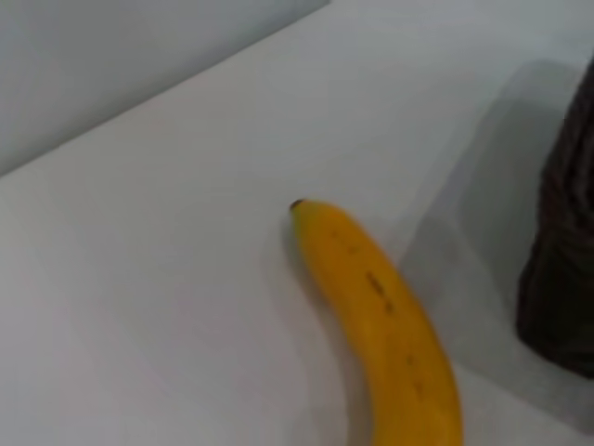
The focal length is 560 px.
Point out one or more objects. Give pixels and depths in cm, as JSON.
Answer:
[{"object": "banana", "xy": [380, 325], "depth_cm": 25.2}]

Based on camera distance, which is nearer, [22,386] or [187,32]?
[22,386]

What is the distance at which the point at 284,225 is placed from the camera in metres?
0.332

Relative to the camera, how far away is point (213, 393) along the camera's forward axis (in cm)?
26.4

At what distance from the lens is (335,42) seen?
45.7cm

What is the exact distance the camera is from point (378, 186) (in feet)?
1.171

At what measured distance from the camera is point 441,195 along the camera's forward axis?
356 millimetres

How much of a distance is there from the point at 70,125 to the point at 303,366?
227 millimetres

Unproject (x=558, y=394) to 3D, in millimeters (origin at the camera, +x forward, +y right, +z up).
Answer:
(276, 129, -82)

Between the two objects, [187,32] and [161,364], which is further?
[187,32]

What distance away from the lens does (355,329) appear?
260mm

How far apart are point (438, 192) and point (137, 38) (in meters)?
0.223

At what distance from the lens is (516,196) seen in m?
0.360

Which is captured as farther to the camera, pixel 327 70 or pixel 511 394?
pixel 327 70

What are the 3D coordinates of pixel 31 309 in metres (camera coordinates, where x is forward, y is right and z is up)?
(0.284, -0.129, -0.042)

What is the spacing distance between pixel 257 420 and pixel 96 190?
16.9cm

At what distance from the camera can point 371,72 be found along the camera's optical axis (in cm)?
43.4

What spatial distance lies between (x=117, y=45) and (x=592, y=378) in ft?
1.103
